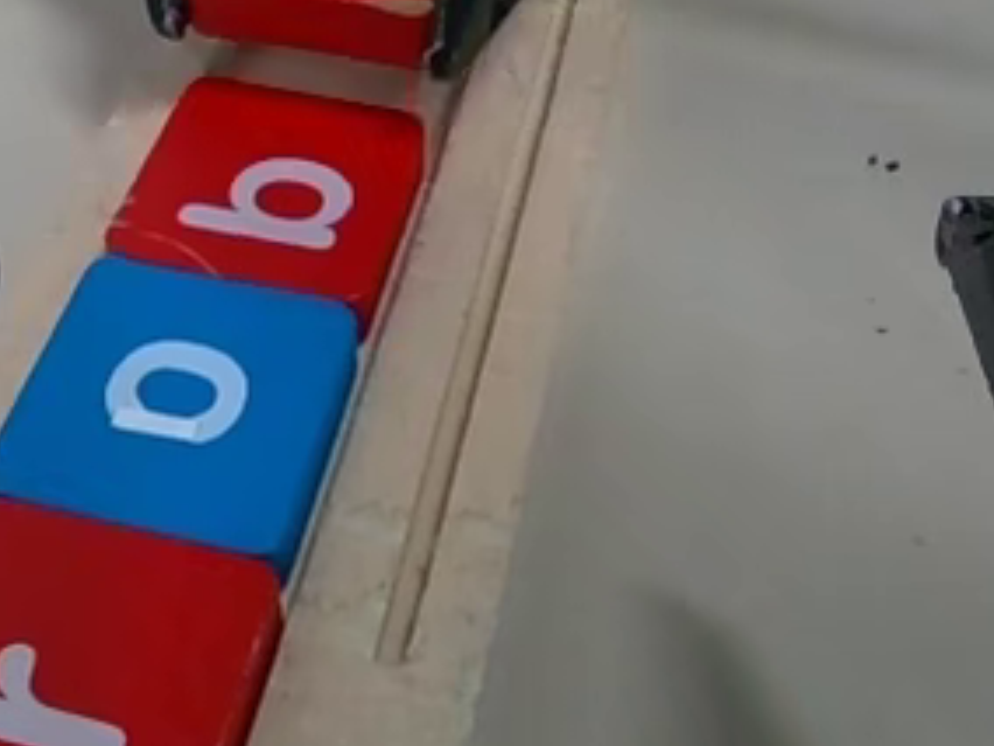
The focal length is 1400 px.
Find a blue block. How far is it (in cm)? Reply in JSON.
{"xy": [183, 401], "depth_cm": 12.4}
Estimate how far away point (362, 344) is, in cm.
13.3
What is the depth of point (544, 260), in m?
0.143
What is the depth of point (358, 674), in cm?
11.0
